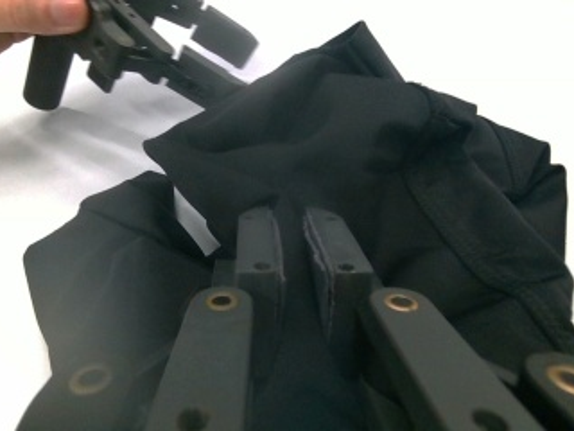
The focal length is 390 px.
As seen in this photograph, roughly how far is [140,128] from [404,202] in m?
0.18

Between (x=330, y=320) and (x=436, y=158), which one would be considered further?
(x=436, y=158)

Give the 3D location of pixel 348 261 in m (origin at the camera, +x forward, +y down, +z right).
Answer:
(0.083, 0.010, 0.013)

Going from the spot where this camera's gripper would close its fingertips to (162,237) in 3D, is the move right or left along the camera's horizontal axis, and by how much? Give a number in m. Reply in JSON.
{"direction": "left", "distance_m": 0.054}

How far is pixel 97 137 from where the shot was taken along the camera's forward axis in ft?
0.80

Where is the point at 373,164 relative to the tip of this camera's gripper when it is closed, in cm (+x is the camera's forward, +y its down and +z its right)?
(2.2, -2.4, 3.0)

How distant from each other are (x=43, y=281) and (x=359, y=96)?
15.3 cm

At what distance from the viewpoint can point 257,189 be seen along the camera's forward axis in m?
0.14

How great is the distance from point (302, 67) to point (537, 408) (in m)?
0.13

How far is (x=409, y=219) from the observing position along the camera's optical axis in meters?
0.14

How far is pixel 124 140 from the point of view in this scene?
0.24 m

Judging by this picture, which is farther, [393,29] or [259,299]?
[393,29]

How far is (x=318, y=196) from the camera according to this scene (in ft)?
0.45

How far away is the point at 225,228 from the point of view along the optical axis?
0.455ft

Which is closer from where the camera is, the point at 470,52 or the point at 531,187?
the point at 531,187

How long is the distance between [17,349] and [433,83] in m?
0.27

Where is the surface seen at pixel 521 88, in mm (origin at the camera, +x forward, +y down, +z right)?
(253, -78, 144)

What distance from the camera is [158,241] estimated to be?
6.59 inches

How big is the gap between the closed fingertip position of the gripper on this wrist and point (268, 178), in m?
0.03

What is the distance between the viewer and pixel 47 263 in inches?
6.61

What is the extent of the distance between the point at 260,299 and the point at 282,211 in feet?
0.17

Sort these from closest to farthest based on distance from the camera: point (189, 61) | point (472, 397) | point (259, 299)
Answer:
point (472, 397) → point (259, 299) → point (189, 61)

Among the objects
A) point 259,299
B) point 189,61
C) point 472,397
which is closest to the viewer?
point 472,397

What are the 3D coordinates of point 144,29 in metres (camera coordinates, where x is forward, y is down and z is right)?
(0.181, -0.089, -0.068)

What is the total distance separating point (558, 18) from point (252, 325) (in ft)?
1.15

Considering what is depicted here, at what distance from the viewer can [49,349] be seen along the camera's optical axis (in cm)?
15.0

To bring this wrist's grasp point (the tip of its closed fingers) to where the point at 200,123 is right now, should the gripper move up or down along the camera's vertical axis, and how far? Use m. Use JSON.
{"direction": "up", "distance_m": 0.045}
